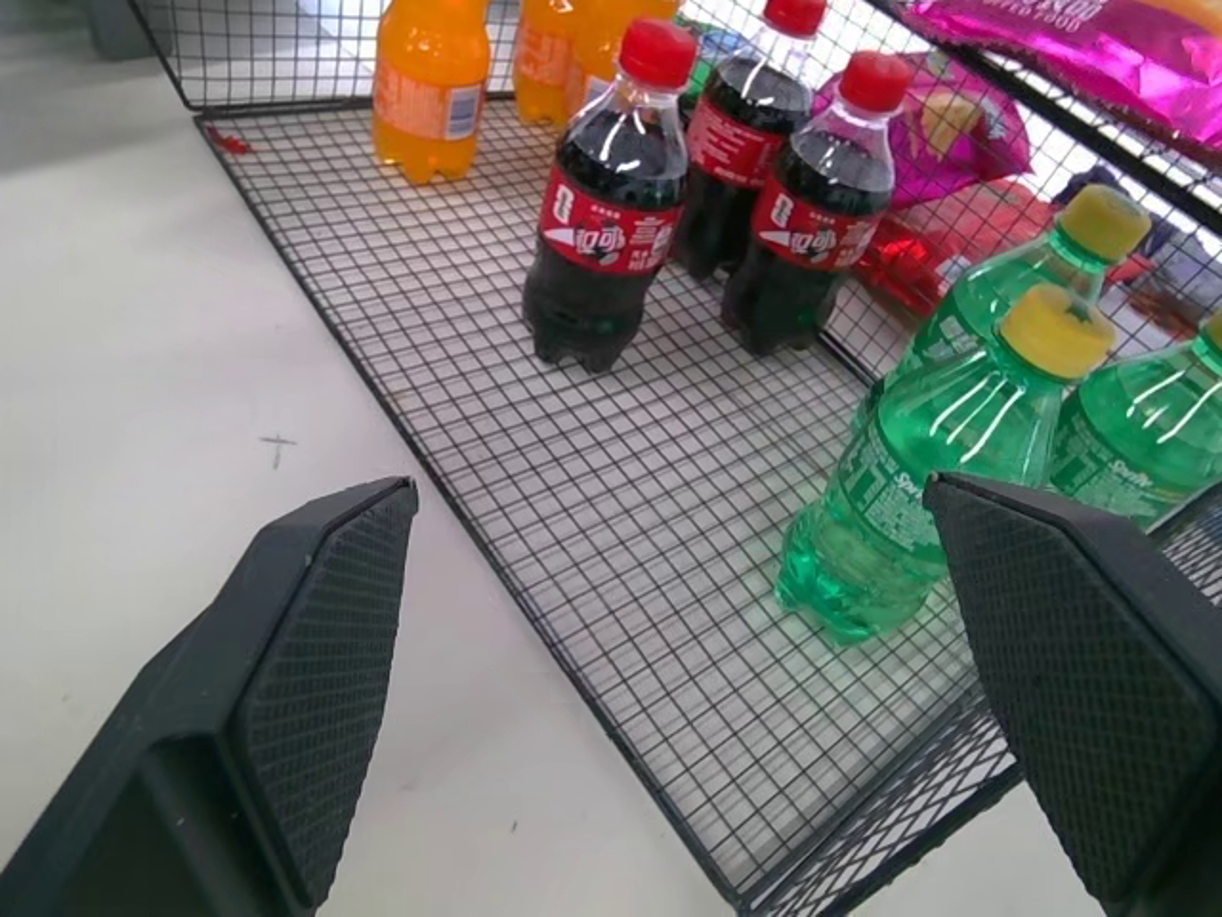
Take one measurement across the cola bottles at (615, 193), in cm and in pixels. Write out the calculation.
Physical size ≈ 5.9 cm
Edge pixels: (548, 177), (681, 210)
Size in the image = √((681 − 548)² + (210 − 177)²) = 137 px
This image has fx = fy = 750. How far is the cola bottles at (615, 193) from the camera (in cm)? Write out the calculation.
Distance = focal length × physical size / size in the image = 750 × 5.9 / 137 = 32.3 cm
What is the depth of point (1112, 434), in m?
0.30
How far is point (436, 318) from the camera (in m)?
0.39
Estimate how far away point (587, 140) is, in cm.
31.0
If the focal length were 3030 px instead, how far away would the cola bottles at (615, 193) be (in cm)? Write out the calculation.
Distance = focal length × physical size / size in the image = 3030 × 5.9 / 137 = 130.5 cm
